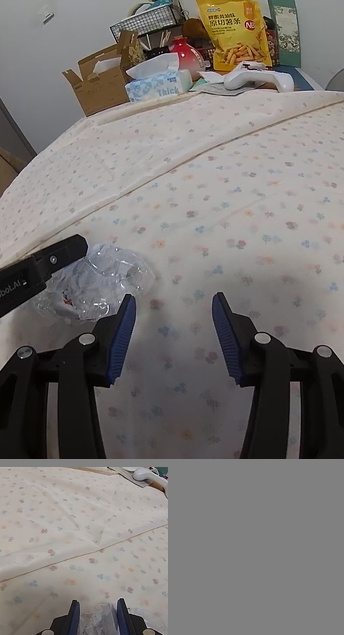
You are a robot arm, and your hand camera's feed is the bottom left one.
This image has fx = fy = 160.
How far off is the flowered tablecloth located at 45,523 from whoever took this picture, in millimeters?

205

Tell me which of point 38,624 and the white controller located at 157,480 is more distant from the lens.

white controller located at 157,480

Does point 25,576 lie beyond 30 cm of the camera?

nope

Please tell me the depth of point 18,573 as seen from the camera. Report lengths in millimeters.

146

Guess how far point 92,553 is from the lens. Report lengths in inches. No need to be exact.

8

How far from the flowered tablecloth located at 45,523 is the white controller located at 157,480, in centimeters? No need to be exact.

39

